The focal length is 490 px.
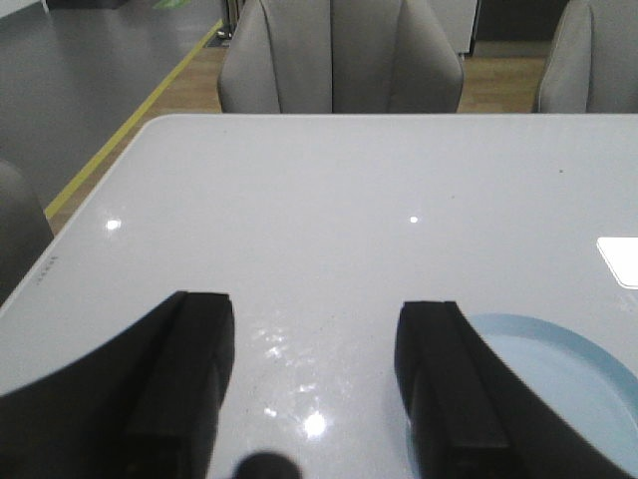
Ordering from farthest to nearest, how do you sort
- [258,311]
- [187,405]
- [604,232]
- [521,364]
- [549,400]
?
[604,232] → [258,311] → [521,364] → [549,400] → [187,405]

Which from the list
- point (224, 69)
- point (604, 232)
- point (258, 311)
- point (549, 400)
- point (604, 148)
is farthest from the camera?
point (224, 69)

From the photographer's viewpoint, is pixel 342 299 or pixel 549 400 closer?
pixel 549 400

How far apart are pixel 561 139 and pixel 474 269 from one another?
1.118 feet

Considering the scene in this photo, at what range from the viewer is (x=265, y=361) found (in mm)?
423

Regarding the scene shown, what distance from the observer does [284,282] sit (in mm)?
504

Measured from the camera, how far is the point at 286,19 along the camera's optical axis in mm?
1004

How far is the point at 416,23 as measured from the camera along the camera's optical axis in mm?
985

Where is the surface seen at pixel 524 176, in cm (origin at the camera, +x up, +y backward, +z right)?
(5.5, -65.5, 27.3)

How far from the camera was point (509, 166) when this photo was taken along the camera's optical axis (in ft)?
2.22

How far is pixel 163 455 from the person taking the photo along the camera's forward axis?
7.6 cm

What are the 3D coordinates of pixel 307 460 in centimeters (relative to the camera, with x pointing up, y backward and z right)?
(-17.4, -35.3, -0.9)

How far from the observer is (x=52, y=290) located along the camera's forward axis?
1.645ft

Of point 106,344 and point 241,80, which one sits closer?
point 106,344

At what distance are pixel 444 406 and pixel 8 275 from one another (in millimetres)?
733

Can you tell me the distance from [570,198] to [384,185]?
0.752ft

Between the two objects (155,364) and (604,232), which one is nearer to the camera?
(155,364)

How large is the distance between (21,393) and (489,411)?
0.07m

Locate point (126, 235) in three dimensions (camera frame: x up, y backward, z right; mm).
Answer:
(-21, -573, -226)

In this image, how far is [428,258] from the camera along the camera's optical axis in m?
0.53

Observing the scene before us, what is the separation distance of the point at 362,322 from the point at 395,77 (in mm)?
704

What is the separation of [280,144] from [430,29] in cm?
44.8

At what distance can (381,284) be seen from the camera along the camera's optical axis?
498mm
